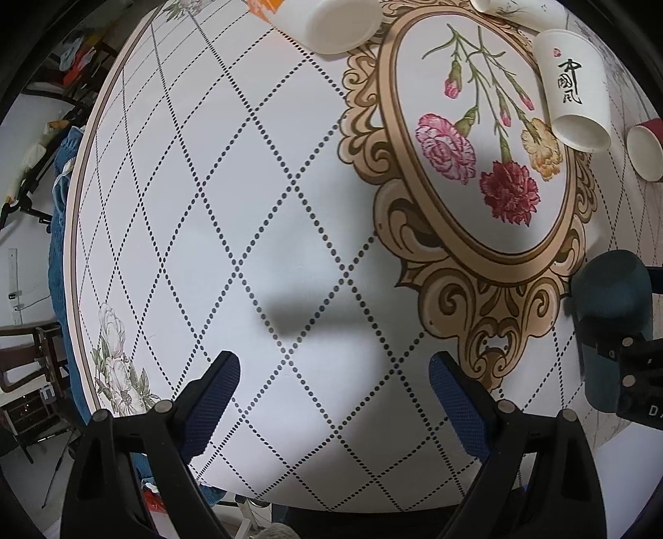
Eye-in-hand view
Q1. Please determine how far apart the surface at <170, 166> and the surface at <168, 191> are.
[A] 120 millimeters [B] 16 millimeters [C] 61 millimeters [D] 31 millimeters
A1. D

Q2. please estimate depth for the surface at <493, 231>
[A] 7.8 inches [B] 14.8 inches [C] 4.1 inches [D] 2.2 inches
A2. A

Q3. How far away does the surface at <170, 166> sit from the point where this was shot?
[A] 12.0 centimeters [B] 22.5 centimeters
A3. B

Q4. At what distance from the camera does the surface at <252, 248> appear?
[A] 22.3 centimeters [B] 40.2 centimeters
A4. A

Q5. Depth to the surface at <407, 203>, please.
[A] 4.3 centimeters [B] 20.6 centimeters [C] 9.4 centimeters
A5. B

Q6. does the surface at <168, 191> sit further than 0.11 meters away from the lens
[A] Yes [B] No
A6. A

